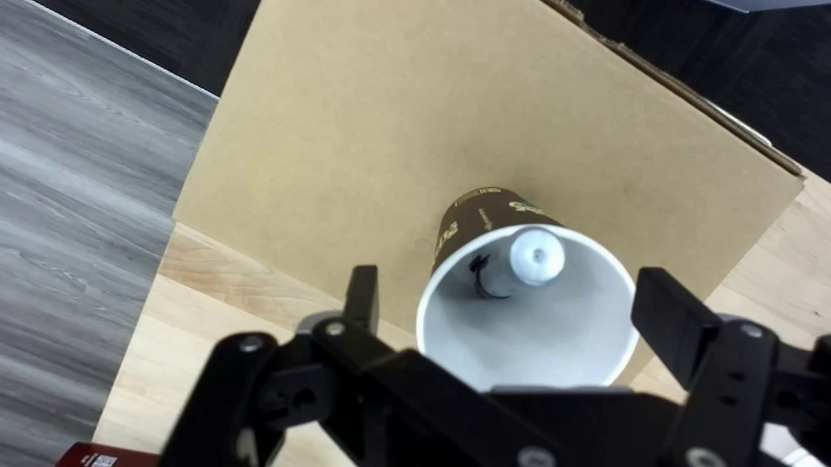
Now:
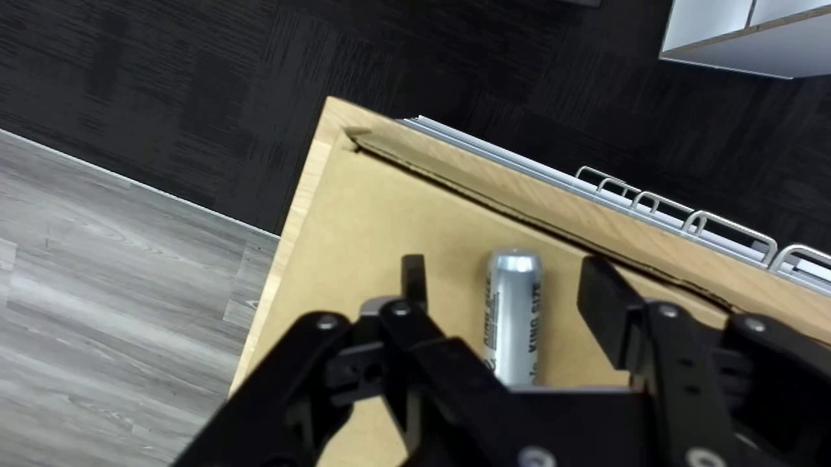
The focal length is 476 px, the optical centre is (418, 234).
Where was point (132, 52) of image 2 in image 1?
out of view
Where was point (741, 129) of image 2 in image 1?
[695, 57]
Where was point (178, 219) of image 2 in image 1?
[140, 80]
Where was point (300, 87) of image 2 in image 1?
out of view
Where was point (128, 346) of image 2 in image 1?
[83, 206]
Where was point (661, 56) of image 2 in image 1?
out of view
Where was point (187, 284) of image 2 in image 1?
[147, 150]
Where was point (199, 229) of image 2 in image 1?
[162, 94]
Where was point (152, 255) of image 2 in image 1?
[111, 115]
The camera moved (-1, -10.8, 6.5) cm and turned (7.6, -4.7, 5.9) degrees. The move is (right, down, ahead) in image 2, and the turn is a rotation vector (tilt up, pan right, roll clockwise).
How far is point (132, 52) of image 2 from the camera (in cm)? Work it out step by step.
Same point in image 1: out of view, so can't triangulate
Depth ≈ 107.4 cm
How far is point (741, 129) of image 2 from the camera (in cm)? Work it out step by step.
Same point in image 1: (695, 57)
Lens distortion: small
Without the rotation = (695, 57) rotated by (-7.6, 4.7, -5.9) degrees = (719, 90)
Shift in y = 90 - 129 = -39 px
Pixels from centre = 90 - 234 = -144 px
Depth = (focal length * move down - pixels from centre * move ahead) / shift = (476 * (-10.8) - (-144) * 6.5) / (-39) = (-5140.8 - (-936)) / (-39) = -4204.8 / (-39) = 107.8 cm
